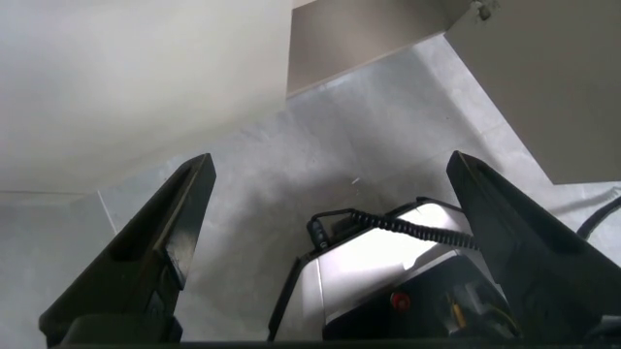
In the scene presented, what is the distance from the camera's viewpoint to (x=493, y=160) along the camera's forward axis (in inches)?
29.94

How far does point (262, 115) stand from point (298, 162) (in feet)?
0.53

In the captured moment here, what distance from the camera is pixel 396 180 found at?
2.427 ft

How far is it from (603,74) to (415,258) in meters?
0.37

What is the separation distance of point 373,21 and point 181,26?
43.1cm

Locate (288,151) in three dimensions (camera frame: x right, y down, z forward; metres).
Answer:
(-0.047, -0.056, 0.714)

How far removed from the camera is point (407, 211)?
19.43 inches

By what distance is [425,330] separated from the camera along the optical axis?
1.577ft

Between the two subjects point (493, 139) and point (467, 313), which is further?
point (493, 139)

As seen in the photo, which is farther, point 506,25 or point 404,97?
point 404,97

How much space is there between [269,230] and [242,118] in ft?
0.88

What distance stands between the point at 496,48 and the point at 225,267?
68.2cm

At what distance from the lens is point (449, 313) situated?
0.49 metres

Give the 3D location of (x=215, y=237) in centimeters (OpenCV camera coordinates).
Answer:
(-20.4, 13.4, 69.0)

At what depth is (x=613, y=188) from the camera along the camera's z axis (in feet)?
2.61

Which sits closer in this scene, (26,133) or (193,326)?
(26,133)

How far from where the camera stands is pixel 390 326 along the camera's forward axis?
1.566ft

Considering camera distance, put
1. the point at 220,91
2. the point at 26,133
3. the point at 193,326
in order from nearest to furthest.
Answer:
the point at 26,133 < the point at 220,91 < the point at 193,326

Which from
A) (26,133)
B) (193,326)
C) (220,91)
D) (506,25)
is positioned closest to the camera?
(26,133)

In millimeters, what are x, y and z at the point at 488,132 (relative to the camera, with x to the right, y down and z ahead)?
(433, -107, 764)

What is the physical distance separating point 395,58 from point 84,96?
65.7 cm

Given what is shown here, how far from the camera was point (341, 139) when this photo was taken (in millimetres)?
730

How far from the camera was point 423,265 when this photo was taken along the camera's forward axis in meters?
0.49
